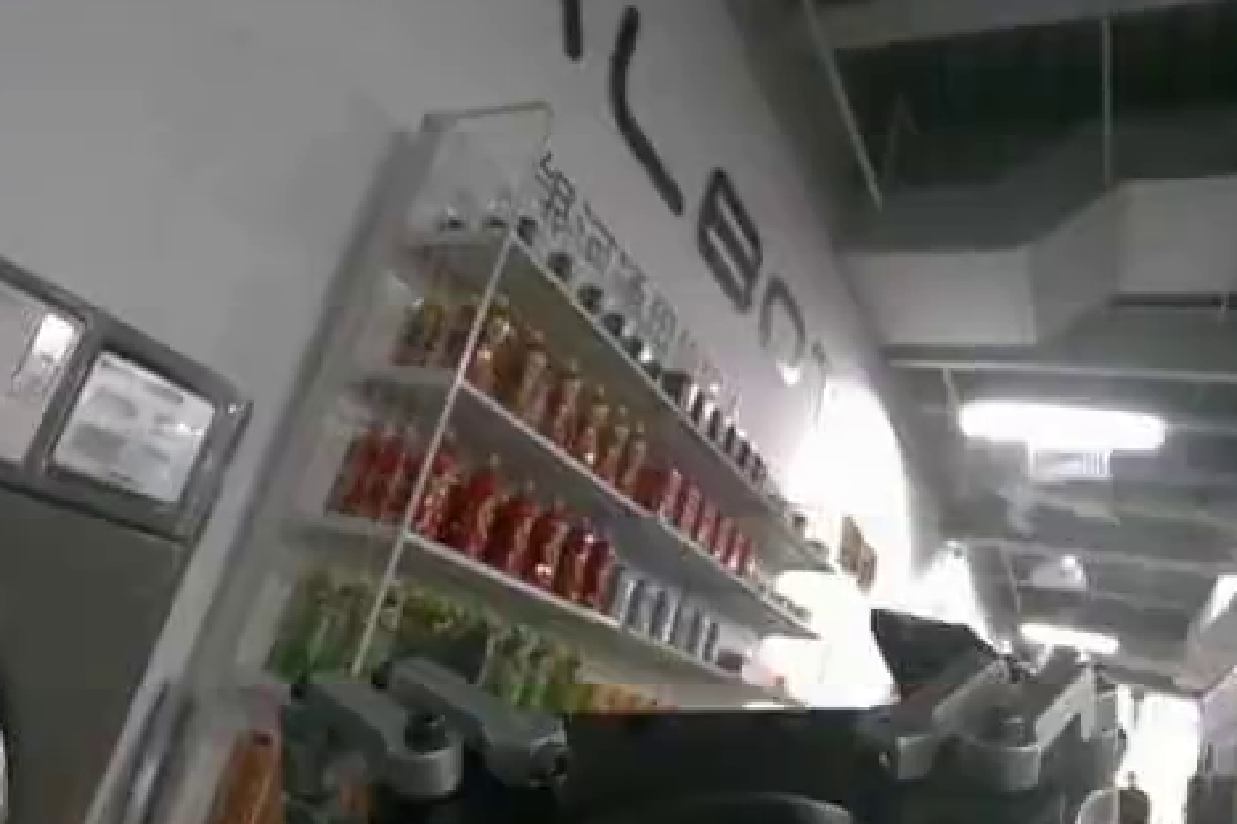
[request] what depth is the white label at pixel column 139, row 427 at
[reply] Measured from the camera, the white label at pixel column 139, row 427 is 0.648 metres away.
[request] What gripper opening do I need for the white label at pixel column 139, row 427?
[reply] The white label at pixel column 139, row 427 measures 0.101 metres across.
